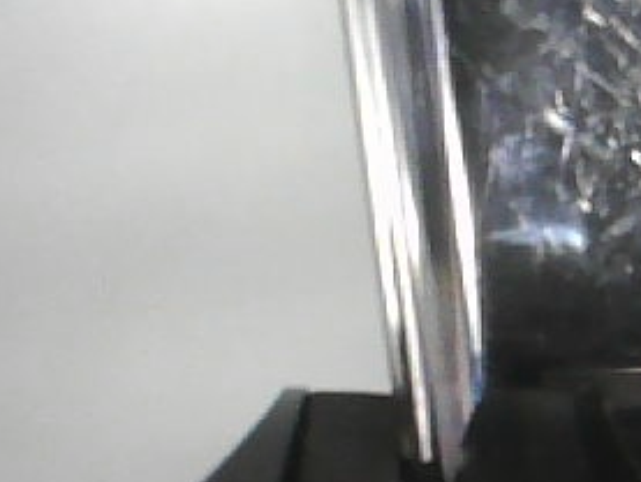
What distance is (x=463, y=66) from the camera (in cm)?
14.6

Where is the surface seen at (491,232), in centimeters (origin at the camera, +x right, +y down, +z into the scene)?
(2.2, -0.1, 14.7)

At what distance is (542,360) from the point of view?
149mm

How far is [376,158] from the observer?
0.516 ft

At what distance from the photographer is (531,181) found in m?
0.148

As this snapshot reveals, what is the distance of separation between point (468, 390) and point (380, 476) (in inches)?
1.49

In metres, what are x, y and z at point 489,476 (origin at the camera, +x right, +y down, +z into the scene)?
(0.015, 0.021, 0.099)

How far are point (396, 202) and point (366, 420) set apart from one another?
0.047 m

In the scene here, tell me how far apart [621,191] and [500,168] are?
0.017 meters

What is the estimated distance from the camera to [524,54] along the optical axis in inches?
5.77

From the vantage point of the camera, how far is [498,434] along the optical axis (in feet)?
0.346

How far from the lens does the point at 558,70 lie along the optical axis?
147 mm

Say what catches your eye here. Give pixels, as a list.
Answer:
- floor (8, 68)

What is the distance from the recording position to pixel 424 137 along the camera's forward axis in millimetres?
149
